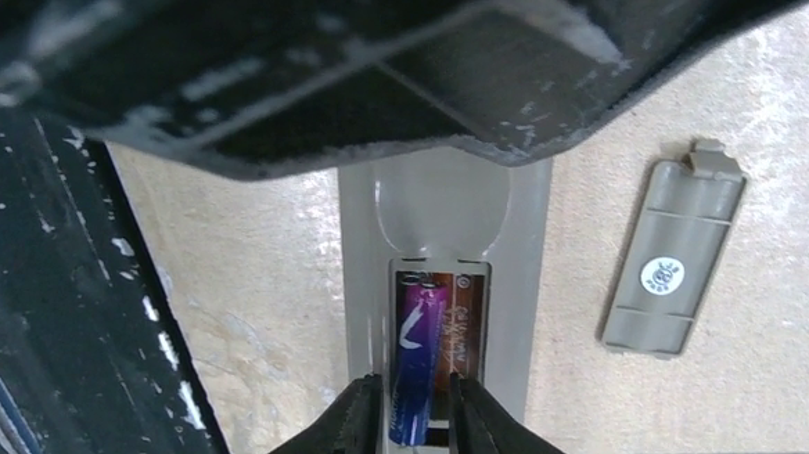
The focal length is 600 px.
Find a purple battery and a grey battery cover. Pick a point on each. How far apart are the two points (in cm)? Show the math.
Purple battery: pixel (423, 310), depth ≈ 14.4 cm
Grey battery cover: pixel (696, 188), depth ≈ 14.8 cm
Gap across the image ≈ 7.4 cm
Depth gap = 14.8 − 14.4 = 0.4 cm
Straight-line distance = √(gap across the image² + depth gap²) = √(7.4² + 0.4²) = 7.4 cm
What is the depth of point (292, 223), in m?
0.162
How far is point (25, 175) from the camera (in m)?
0.158
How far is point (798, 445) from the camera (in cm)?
18.6
